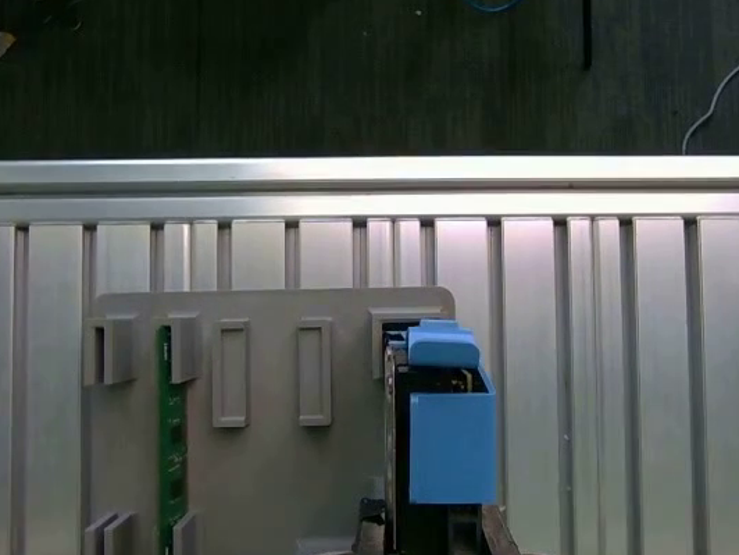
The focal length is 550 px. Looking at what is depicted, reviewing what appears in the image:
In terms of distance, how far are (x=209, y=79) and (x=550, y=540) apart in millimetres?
1134

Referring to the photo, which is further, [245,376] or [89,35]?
[89,35]

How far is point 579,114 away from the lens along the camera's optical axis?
1.176m

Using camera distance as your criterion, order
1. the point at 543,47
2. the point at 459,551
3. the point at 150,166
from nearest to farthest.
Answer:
the point at 459,551 → the point at 150,166 → the point at 543,47

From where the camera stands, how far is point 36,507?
0.318m

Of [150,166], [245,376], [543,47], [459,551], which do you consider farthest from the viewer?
[543,47]

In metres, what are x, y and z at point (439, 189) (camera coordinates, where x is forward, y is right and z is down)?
(0.328, 0.042, -0.052)

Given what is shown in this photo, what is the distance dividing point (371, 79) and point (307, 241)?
3.104 feet

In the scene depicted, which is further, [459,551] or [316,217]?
[316,217]

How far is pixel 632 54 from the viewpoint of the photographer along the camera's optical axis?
118.9cm

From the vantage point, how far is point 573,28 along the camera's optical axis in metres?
1.190

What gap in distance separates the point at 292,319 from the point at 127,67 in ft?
3.606

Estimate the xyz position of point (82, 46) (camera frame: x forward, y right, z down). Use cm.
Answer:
(119.6, -60.8, -48.9)

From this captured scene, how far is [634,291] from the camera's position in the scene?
1.054 feet

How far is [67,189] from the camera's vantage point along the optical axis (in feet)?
1.101

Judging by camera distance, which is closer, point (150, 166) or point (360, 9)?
point (150, 166)

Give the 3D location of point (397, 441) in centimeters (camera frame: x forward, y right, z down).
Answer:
(12.9, 0.7, 3.9)

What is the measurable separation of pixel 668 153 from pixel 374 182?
108.7 centimetres

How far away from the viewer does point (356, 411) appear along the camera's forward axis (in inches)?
12.17

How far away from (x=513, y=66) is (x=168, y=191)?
1.035m

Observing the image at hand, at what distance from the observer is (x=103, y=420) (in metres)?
0.316

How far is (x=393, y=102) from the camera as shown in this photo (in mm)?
1178

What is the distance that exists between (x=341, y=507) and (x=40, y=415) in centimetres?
18.1
